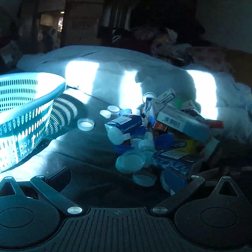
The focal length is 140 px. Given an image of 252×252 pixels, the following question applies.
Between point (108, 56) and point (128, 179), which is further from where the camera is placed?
point (108, 56)

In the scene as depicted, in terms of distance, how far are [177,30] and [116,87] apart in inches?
62.96

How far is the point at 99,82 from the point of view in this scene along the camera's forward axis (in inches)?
20.14

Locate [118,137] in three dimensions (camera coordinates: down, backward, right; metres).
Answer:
(0.025, -0.306, -0.017)

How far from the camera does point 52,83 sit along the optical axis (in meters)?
0.278

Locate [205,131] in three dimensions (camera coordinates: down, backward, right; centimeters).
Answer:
(1.0, -26.1, 15.9)

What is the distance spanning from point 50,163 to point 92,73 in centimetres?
40.4

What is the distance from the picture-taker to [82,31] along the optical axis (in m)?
1.381

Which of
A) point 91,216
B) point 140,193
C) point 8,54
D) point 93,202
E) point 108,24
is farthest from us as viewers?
point 108,24

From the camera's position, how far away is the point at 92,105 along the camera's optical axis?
0.453 metres

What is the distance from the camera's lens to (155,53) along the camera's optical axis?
62.38 inches

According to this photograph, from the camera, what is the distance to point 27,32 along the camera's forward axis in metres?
1.599

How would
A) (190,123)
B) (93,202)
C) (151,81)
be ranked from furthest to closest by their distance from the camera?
1. (151,81)
2. (190,123)
3. (93,202)

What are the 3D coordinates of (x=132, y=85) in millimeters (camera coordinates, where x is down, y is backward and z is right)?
(-139, -490, 25)

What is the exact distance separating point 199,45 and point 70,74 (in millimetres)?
1461

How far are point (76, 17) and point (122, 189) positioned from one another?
1.883 metres

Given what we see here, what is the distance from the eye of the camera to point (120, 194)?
0.203 metres

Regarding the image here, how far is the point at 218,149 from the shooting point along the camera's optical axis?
250 millimetres

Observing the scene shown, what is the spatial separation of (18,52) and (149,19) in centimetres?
177.9

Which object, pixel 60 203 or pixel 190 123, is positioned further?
pixel 190 123

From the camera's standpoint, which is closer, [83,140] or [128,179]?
[128,179]

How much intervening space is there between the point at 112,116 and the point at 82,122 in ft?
0.321

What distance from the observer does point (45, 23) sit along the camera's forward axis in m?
2.022
